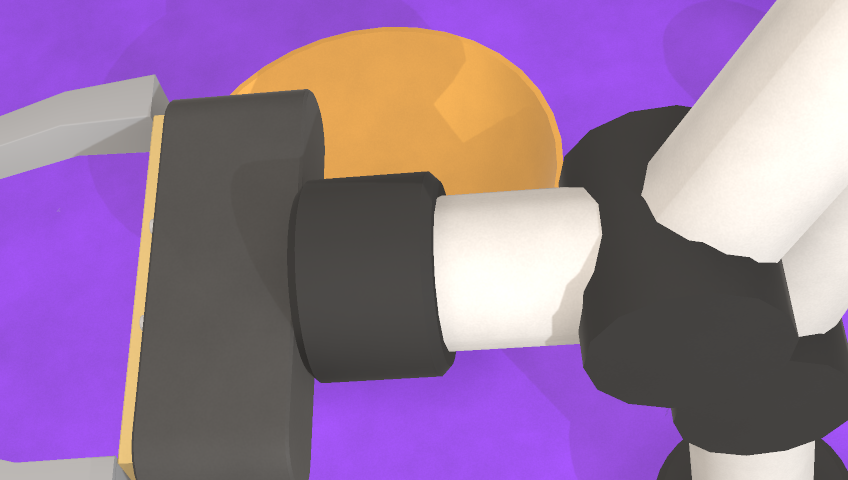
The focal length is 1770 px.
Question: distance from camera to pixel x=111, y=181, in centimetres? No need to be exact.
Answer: Around 92 centimeters.

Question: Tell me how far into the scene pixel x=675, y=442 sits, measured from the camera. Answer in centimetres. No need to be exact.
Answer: Roughly 79 centimeters from the viewpoint.

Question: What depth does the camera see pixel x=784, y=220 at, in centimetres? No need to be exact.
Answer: About 49 centimeters from the camera.

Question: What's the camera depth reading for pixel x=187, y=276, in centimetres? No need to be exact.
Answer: Looks like 54 centimeters.

